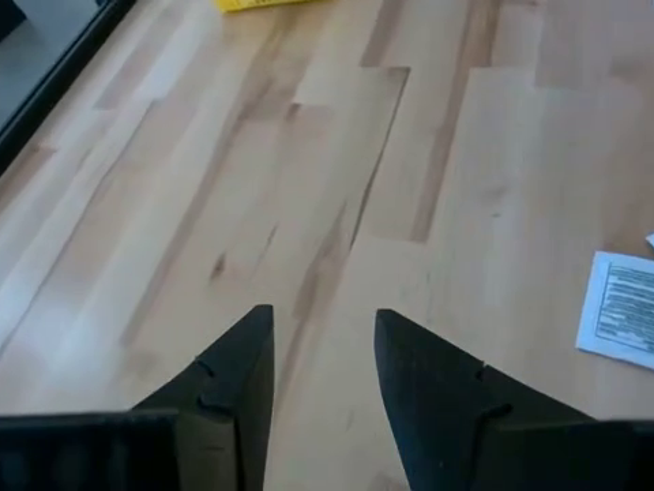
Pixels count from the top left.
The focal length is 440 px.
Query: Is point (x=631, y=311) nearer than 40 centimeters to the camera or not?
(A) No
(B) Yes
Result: B
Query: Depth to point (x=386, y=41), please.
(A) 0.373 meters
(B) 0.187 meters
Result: A
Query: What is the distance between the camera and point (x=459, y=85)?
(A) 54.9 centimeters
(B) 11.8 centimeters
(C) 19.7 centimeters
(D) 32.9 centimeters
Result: D
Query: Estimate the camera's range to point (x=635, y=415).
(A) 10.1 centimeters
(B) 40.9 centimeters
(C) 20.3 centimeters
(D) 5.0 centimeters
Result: C
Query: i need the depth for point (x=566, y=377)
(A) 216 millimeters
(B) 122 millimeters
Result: A
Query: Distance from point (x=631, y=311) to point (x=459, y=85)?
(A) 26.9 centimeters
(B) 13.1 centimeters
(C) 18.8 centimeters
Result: C
